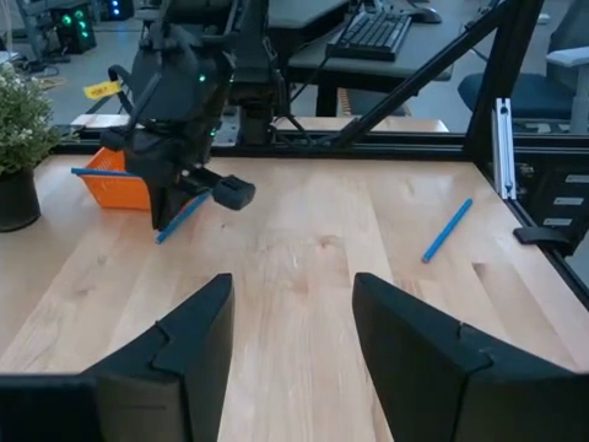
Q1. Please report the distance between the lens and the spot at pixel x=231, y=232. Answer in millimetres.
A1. Roughly 504 millimetres.

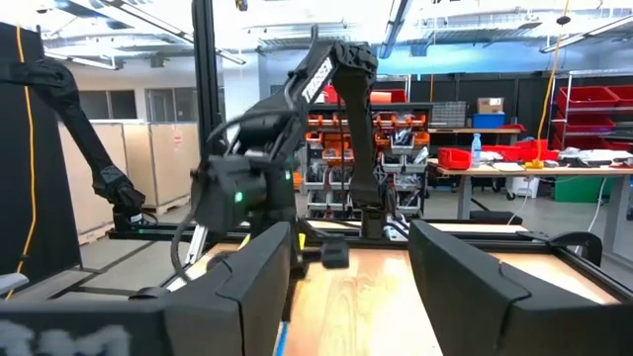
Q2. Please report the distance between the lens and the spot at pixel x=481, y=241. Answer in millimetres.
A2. Roughly 675 millimetres.

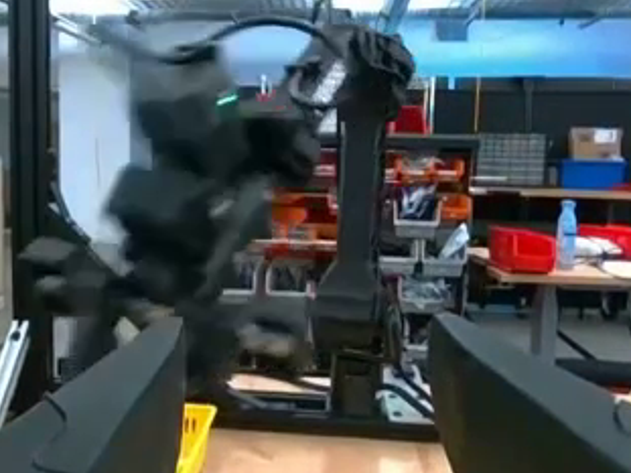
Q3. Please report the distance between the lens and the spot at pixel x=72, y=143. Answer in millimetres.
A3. Roughly 4691 millimetres.

